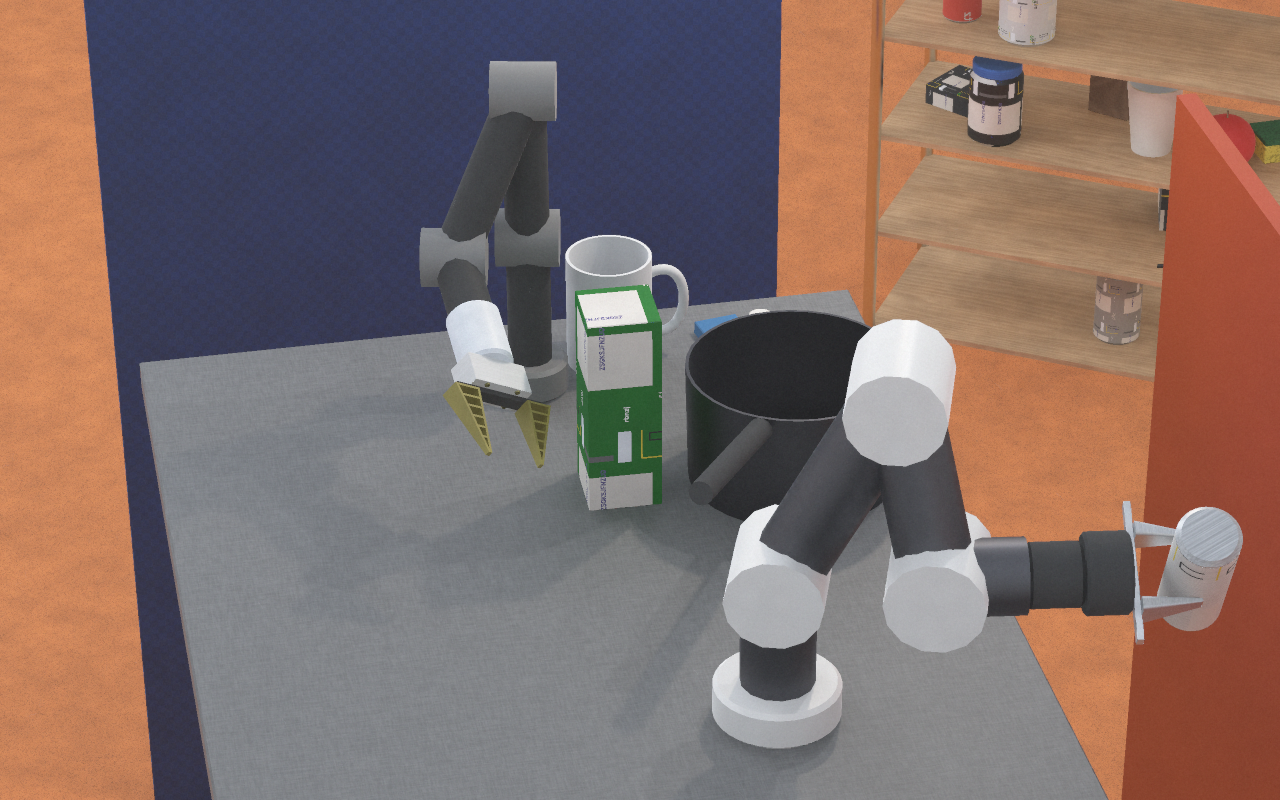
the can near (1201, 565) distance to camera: 2.92 m
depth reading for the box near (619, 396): 3.33 m
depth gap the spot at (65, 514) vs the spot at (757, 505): 1.51 m
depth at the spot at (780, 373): 3.50 m
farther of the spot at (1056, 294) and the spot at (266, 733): the spot at (1056, 294)
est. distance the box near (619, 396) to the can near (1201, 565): 0.63 m
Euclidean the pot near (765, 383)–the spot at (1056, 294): 1.90 m
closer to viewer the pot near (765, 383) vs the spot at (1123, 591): the spot at (1123, 591)
